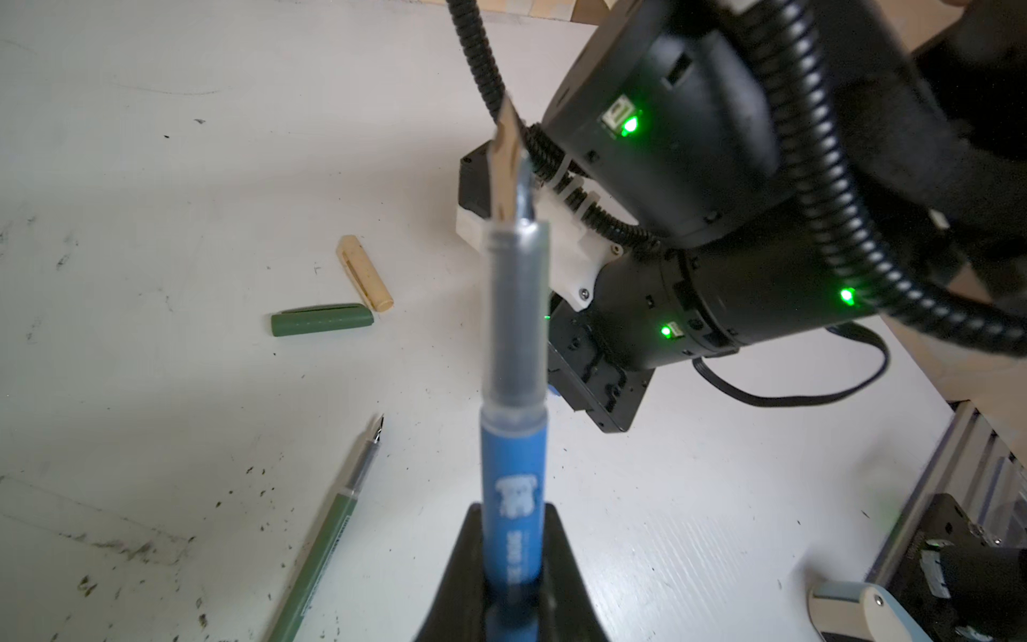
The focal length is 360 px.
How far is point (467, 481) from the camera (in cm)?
22.9
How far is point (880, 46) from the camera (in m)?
0.077
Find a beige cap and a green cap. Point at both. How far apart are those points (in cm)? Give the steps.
Beige cap: at (364, 272), depth ~ 25.3 cm
Green cap: at (322, 321), depth ~ 22.9 cm
Gap in the image plane ~ 3.7 cm
Depth gap = 25.3 - 22.9 = 2.4 cm
Total distance = sqrt(gap in the image plane**2 + depth gap**2) = sqrt(3.7**2 + 2.4**2) = 4.4 cm
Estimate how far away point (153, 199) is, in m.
0.233
